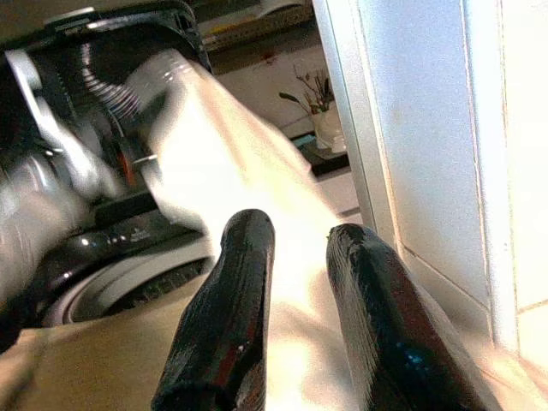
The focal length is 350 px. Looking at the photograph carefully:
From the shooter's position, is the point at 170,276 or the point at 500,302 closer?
the point at 500,302

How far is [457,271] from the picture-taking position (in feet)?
0.858

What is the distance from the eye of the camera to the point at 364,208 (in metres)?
0.383

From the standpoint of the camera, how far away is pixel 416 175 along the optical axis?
28.5 cm

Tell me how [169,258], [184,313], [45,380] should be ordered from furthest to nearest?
[169,258], [45,380], [184,313]

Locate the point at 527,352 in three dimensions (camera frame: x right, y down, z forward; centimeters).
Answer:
(18.5, 11.0, 25.2)

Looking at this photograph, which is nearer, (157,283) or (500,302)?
(500,302)

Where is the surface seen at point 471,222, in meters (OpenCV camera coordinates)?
(0.131, 0.014, 0.230)

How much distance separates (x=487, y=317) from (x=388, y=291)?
0.229m

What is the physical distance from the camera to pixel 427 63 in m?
0.228

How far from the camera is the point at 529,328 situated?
0.245m

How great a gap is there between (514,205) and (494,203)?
0.012m

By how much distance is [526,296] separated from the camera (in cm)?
23.6

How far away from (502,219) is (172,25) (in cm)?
67.5

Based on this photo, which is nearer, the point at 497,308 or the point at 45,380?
the point at 497,308

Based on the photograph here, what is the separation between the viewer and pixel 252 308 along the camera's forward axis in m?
0.063

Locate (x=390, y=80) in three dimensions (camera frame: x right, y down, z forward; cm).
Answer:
(9.5, -9.9, 28.1)

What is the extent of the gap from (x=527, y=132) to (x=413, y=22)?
10.0 centimetres

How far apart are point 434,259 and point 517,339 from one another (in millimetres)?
78

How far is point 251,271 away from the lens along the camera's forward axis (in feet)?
0.231

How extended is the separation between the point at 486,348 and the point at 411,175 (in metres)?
0.142

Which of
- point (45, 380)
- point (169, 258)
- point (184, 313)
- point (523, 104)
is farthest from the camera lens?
point (169, 258)

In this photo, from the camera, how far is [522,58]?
0.187 metres
